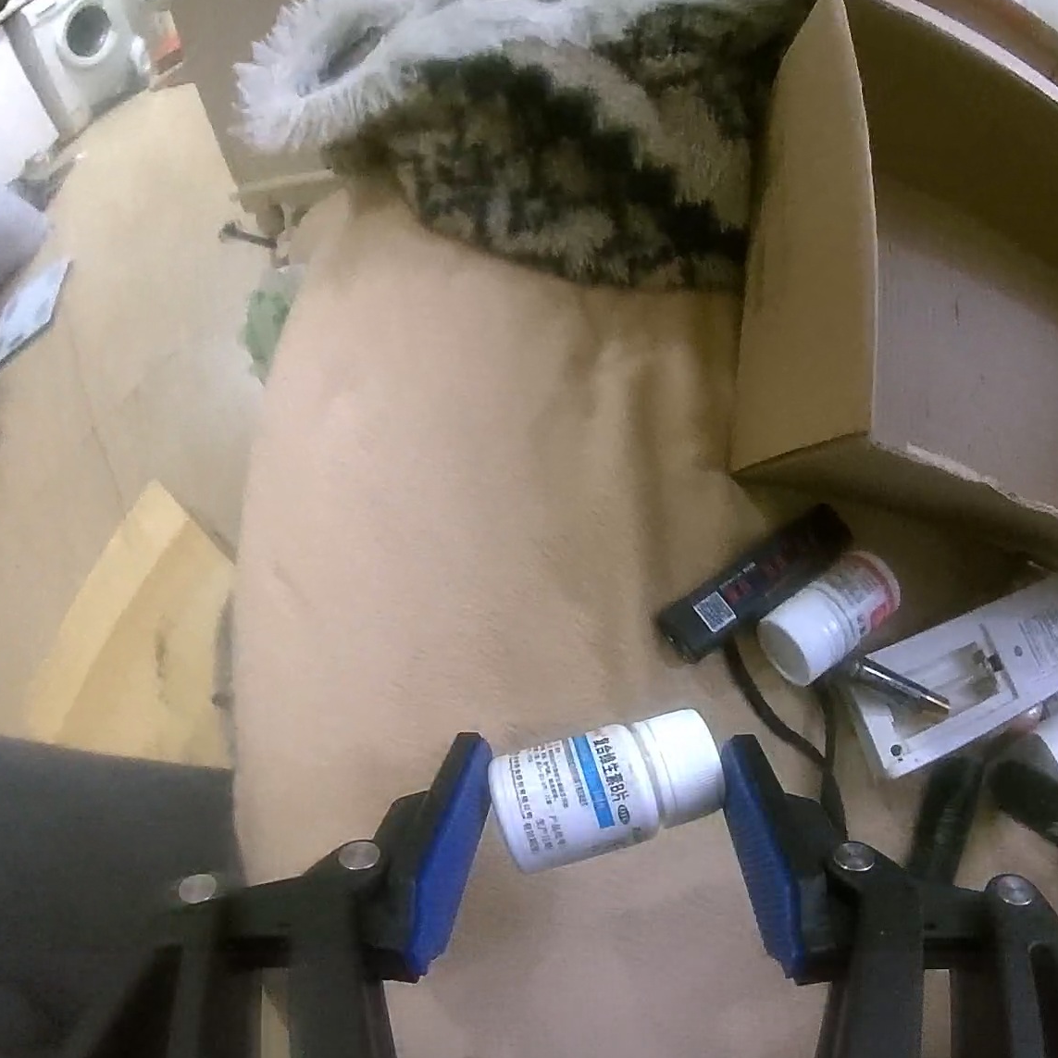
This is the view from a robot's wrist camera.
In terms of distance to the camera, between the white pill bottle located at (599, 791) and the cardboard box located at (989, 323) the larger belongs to the cardboard box.
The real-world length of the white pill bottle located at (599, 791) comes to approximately 4.6 cm.
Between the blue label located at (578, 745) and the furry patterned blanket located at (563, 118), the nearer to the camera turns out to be the blue label.
